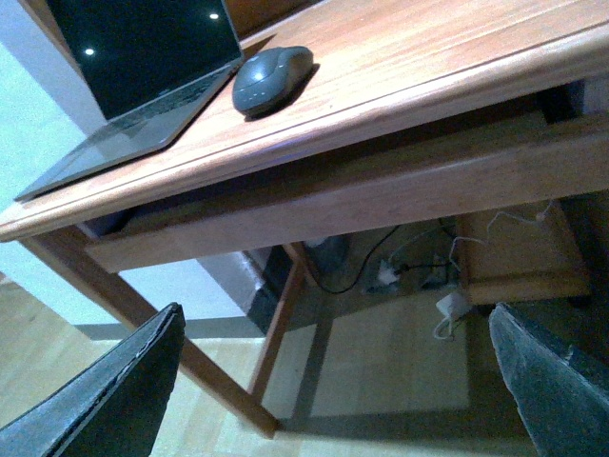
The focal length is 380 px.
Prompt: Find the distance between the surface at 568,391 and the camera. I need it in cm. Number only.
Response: 7.5

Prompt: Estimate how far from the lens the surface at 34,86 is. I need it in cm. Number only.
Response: 70.8

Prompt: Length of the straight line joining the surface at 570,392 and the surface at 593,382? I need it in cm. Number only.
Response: 0.6

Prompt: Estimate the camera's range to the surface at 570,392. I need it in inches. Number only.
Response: 2.9

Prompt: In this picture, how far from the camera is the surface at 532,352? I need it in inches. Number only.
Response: 3.3

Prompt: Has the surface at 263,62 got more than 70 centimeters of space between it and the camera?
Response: No.

